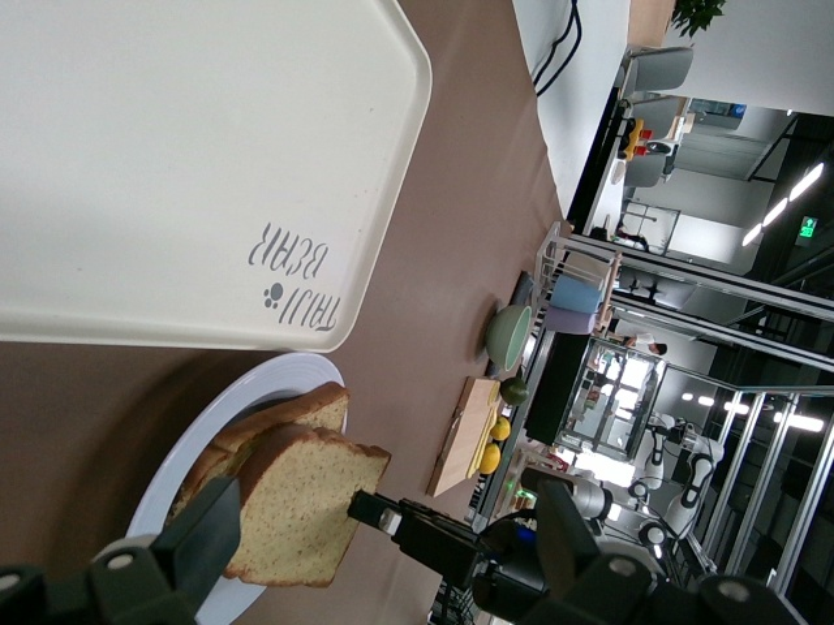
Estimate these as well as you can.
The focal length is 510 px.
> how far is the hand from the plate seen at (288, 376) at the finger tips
About 20.9 cm from the plate seen at (288, 376).
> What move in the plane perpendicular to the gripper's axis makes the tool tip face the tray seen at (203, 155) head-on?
10.6 cm left and 13.9 cm up should do it.
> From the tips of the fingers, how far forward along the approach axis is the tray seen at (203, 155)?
Around 11.6 cm forward.
